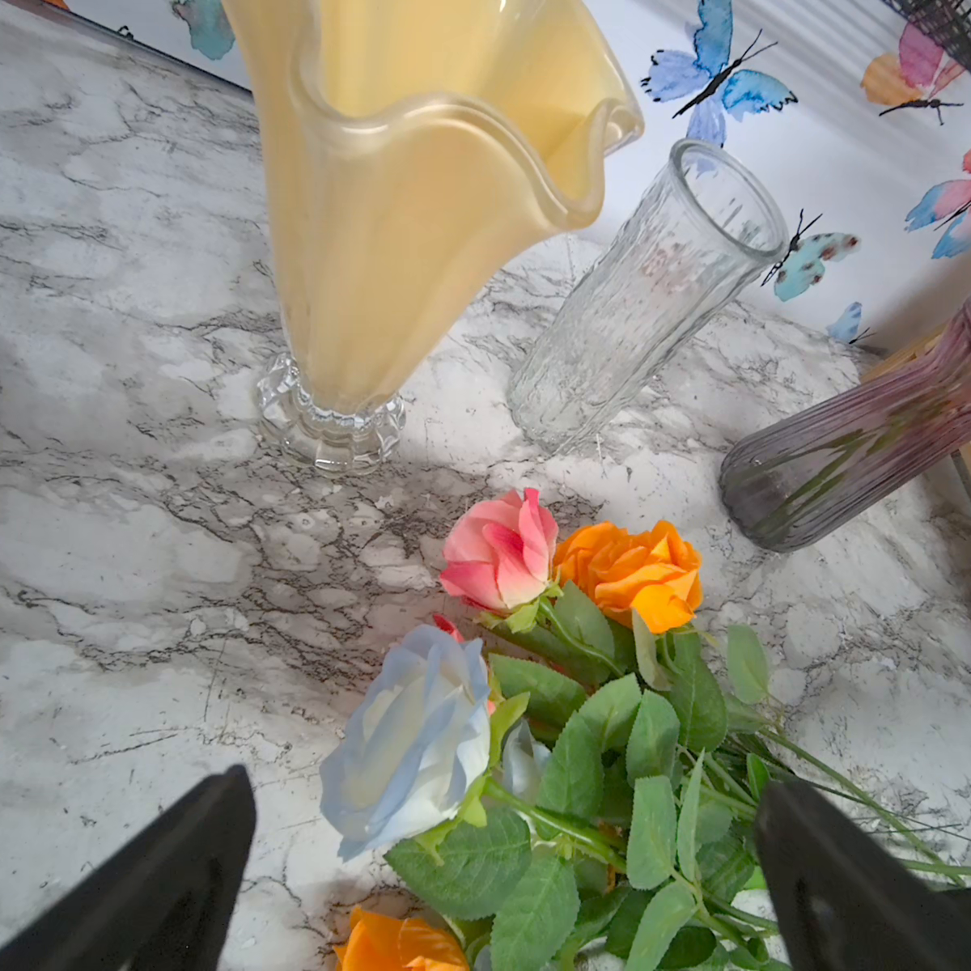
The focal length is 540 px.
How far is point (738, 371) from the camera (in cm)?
56.8
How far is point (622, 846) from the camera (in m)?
0.231
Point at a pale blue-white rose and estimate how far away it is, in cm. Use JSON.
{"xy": [411, 753], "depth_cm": 18.1}
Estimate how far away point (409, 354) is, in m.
0.251
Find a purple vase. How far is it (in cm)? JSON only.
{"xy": [811, 470], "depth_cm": 40.9}
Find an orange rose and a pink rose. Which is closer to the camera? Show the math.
Orange rose: at (374, 932), depth ≈ 22.0 cm
Pink rose: at (503, 537), depth ≈ 26.1 cm
Depths: 22.0 < 26.1
Answer: orange rose
